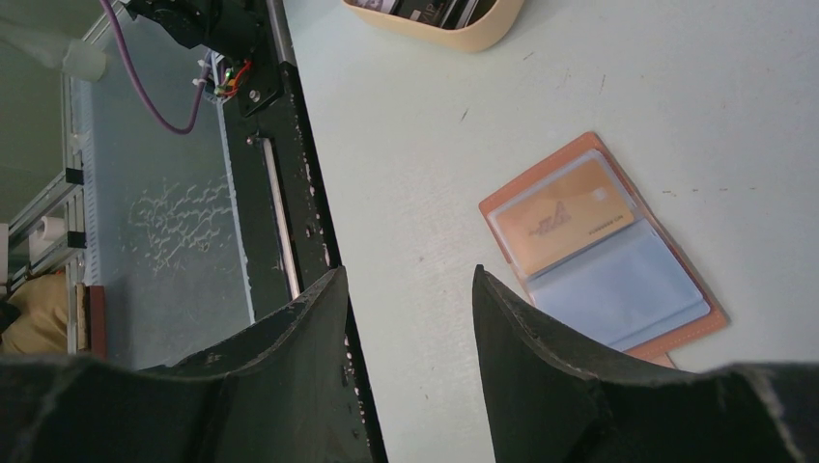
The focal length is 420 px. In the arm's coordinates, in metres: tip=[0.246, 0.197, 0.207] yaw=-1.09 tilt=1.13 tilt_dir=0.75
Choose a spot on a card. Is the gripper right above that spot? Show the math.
Card: at (570, 211)
Where the gripper would land: (537, 291)
Offset right in the picture ≈ 0.030 m
Offset up in the picture ≈ 0.057 m
Picture right, in the arm's axes = (cos(yaw), sin(yaw)) = (cos(-1.09), sin(-1.09)) = (0.462, -0.887)
Picture up, in the arm's axes = (-sin(yaw), cos(yaw)) = (0.887, 0.462)
Move = offset right × picture right + offset up × picture up = 0.030 × (0.462, -0.887) + 0.057 × (0.887, 0.462) = (0.064, 0.000) m
New position = tip + move = (0.246, 0.197) + (0.064, 0.000) = (0.310, 0.197) m
Length of the move = √(0.064² + 0.000²) = 0.064 m
Lined up (within 0.02 m)? 0.064 ≥ 0.02, so no
